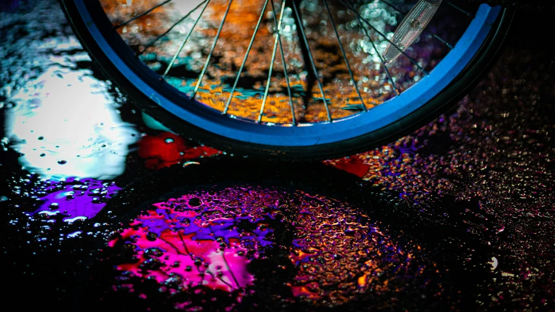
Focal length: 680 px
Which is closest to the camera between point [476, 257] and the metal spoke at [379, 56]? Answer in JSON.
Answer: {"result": "point [476, 257]"}
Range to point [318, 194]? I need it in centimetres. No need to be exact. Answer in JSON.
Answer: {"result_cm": 85}
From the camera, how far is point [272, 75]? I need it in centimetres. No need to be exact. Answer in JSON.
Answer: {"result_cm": 113}
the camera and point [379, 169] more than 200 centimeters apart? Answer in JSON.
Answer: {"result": false}
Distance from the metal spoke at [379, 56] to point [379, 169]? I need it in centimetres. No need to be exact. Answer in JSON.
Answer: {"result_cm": 15}
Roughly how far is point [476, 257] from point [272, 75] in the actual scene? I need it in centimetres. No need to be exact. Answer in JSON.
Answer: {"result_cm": 51}
